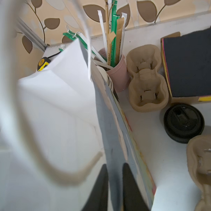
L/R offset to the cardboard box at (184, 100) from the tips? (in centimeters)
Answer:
right by 18.4 cm
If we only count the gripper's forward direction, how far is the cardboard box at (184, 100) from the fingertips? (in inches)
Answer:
8.7 in
